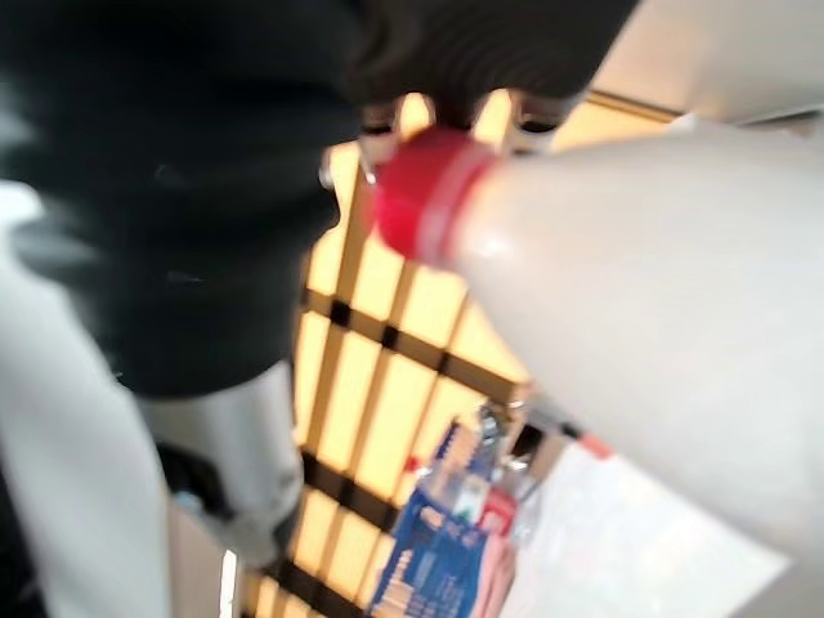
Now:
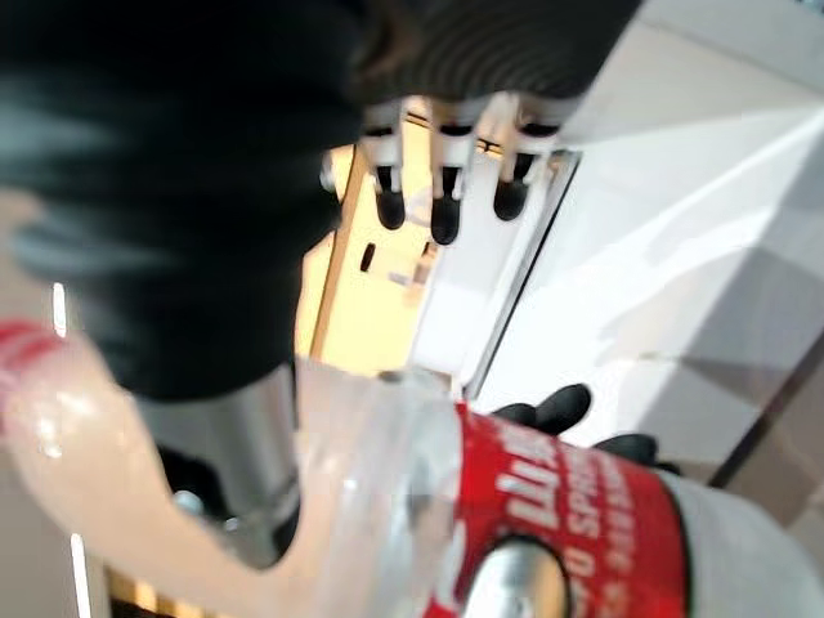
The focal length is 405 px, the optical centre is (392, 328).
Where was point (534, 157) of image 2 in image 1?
on the gripper
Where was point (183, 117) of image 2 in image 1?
on the gripper
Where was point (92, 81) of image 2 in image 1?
on the gripper
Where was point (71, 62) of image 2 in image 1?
on the gripper
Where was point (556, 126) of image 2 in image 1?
on the gripper
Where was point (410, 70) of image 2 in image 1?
on the gripper
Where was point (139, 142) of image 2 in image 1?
on the gripper
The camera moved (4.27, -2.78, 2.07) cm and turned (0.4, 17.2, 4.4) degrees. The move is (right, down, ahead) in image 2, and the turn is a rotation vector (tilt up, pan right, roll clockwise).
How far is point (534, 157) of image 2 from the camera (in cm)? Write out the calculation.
In image 1: it moves with the camera, so can't triangulate
Depth by eye: about 14.2 cm
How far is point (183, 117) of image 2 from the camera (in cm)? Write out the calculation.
In image 1: it moves with the camera, so can't triangulate
Depth by eye: about 4.3 cm
